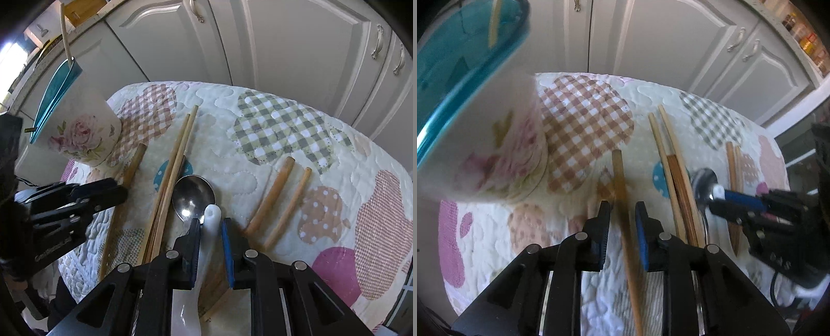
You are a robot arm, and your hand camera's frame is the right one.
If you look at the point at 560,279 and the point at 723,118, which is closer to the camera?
the point at 560,279

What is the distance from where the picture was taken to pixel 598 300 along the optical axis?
101 mm

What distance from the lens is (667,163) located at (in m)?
0.15

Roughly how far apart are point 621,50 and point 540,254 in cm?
50.6

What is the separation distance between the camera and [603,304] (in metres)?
0.10

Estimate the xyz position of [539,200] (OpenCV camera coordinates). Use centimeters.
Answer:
(-7.1, 2.8, 12.3)

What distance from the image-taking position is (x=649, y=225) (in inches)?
3.60

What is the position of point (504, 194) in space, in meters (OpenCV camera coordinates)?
(-0.078, 0.017, 0.084)

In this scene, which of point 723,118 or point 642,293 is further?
point 723,118

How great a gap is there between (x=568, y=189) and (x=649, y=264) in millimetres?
92

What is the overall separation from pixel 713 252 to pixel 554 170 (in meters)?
0.14

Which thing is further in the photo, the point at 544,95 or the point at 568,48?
the point at 568,48

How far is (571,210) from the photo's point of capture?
4.94 inches

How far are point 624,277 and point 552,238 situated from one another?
0.225 feet

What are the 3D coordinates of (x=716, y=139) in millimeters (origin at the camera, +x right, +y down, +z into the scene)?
(125, -39, 178)

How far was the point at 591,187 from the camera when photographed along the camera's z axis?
0.442ft

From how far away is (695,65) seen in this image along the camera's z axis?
39.6cm

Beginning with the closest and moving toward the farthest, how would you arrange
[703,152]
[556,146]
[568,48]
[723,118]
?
[556,146] < [703,152] < [723,118] < [568,48]

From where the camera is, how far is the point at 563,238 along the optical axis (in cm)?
11.6

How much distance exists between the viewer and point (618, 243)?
12.3 centimetres

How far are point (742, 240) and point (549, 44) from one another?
628 millimetres

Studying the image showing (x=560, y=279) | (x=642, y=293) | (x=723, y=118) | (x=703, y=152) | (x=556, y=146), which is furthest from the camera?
(x=723, y=118)

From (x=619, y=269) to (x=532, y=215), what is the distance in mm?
87
